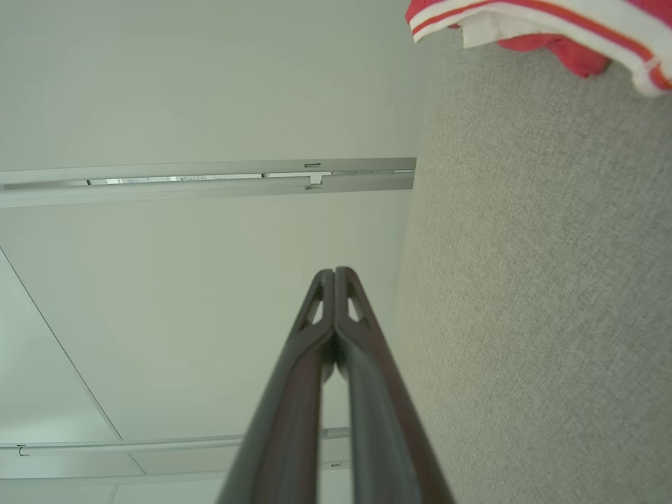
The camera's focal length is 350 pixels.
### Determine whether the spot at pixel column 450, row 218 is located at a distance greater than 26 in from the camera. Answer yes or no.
no

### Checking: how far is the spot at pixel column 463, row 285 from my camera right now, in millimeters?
~287 mm

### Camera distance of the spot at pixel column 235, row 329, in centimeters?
~81.0 cm

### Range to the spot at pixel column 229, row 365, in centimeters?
~86.4 cm

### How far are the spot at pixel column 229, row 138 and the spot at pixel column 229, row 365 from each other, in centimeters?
~55.7 cm

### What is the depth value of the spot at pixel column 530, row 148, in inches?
~7.8 in

